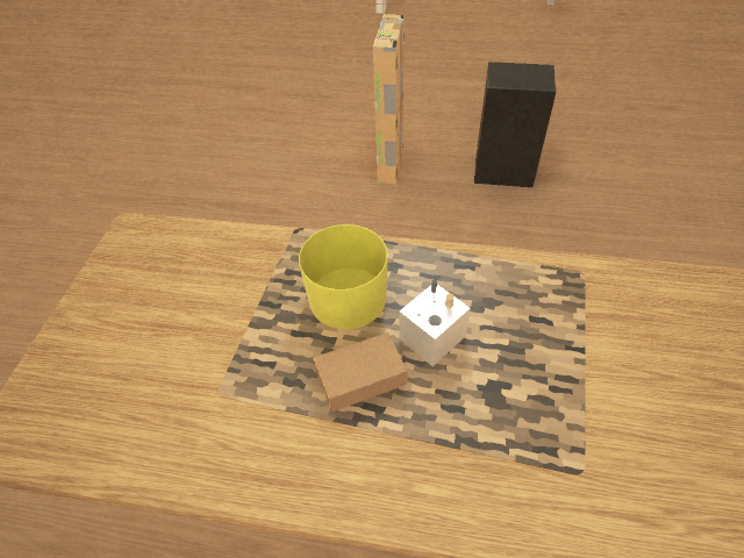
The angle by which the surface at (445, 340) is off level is 90°.
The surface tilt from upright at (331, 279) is 89°.
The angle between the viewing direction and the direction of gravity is 40°.
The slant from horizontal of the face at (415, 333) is 89°.
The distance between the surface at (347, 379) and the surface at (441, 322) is 170 mm.
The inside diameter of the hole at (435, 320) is 22 mm.
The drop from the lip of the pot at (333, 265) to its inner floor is 107 mm.
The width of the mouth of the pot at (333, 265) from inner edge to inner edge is 141 mm.
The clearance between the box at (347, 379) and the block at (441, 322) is 23 mm.
